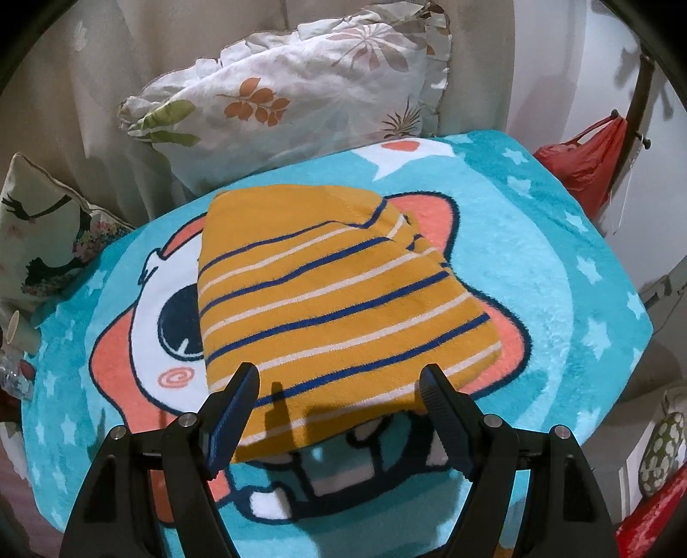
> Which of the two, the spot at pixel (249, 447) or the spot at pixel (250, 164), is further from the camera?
The spot at pixel (250, 164).
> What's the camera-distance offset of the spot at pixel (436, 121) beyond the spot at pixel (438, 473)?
219 mm.
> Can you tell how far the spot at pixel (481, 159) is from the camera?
348 mm.
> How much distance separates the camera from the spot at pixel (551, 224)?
279 mm.
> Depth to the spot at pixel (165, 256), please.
306 mm.
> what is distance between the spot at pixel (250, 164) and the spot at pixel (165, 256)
183 mm.
